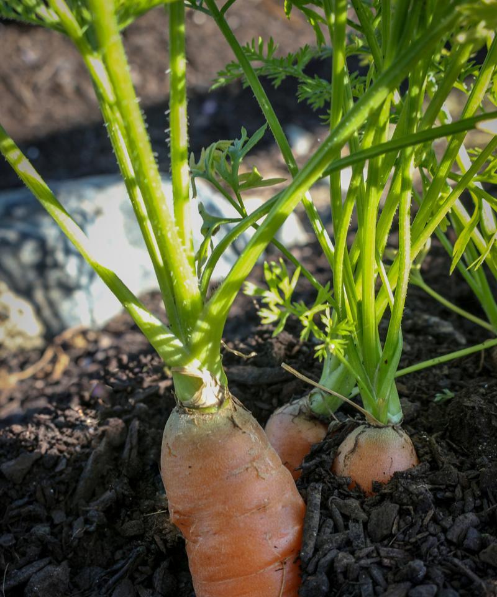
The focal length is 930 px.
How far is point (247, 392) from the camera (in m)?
0.412
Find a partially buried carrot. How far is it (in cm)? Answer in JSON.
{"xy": [374, 456], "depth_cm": 32.7}
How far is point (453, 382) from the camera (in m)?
0.391
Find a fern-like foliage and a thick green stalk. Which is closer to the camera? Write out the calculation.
Fern-like foliage: pixel (290, 68), depth ≈ 34.1 cm
Thick green stalk: pixel (314, 174), depth ≈ 27.6 cm
Comparison: 27.6 < 34.1
Closer: thick green stalk
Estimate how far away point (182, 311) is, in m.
0.310
